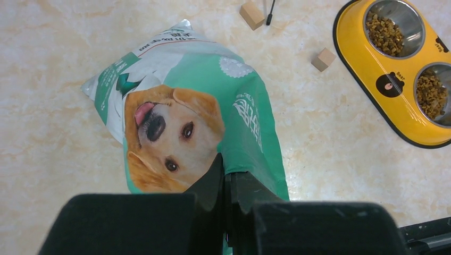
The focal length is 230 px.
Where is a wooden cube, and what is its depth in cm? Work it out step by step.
Position in the image: (324, 58)
Edges: (316, 67), (331, 52)
Span in the image = √((331 - 316)² + (67 - 52)²) = 21 px
True span ≈ 4.1 cm
Depth = focal length × true span / span in the image = 230 × 4.1 / 21 = 44.9 cm
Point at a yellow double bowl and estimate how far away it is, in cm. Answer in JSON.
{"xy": [385, 74], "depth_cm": 46.1}
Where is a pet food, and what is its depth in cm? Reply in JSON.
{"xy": [384, 31], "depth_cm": 50.7}
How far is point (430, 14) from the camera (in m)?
0.55
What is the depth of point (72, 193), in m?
0.40
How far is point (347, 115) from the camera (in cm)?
48.3
